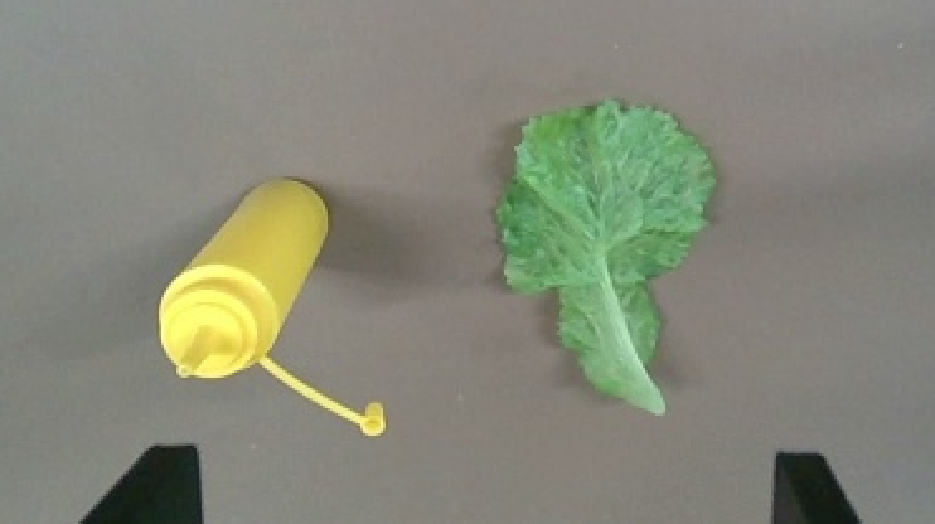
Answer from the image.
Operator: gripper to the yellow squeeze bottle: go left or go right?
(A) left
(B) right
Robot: A
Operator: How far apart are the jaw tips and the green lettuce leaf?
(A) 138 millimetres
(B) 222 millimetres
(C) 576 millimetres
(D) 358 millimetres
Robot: D
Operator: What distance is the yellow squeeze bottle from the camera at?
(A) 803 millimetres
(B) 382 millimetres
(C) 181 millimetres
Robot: B
